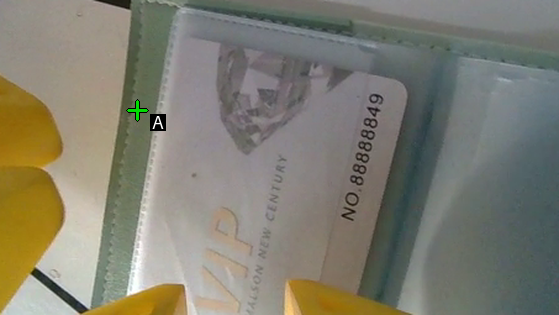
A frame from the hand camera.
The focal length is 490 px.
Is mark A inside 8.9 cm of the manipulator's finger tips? yep
